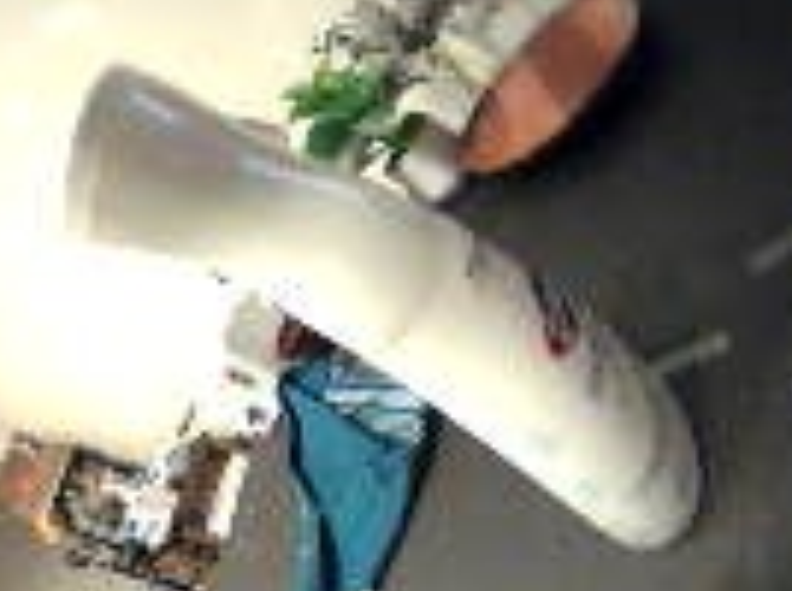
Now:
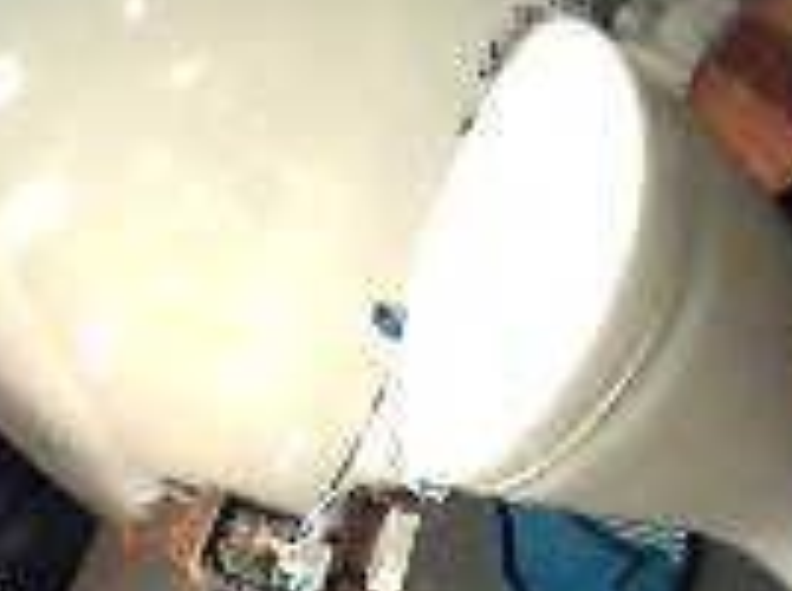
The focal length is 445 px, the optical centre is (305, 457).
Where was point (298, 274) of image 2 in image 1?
hidden
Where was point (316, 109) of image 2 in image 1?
[175, 68]
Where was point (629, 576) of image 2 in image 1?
[381, 457]
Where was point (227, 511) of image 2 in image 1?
[74, 464]
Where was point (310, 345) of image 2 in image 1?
[156, 292]
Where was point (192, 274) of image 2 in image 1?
[44, 217]
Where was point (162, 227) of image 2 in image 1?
[20, 169]
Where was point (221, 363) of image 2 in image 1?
[69, 308]
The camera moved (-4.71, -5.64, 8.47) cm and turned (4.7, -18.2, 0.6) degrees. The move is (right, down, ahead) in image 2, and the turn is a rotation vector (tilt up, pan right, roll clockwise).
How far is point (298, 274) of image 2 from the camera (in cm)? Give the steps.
Same point in image 1: hidden, so can't triangulate
Depth ≈ 105.2 cm
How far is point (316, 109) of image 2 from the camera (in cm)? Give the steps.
Same point in image 1: (175, 68)
Lens distortion: too large to triangulate
Depth ≈ 66.4 cm
